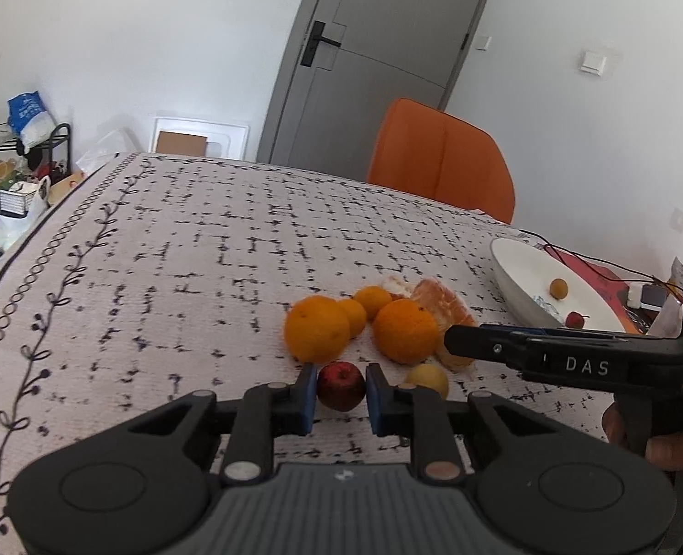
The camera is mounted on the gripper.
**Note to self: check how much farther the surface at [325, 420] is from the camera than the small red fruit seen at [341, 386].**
Looks like 3.1 cm.

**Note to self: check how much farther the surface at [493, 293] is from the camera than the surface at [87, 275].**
Looks like 15.9 cm.

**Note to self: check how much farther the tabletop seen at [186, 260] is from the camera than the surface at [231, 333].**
Looks like 4.0 cm.

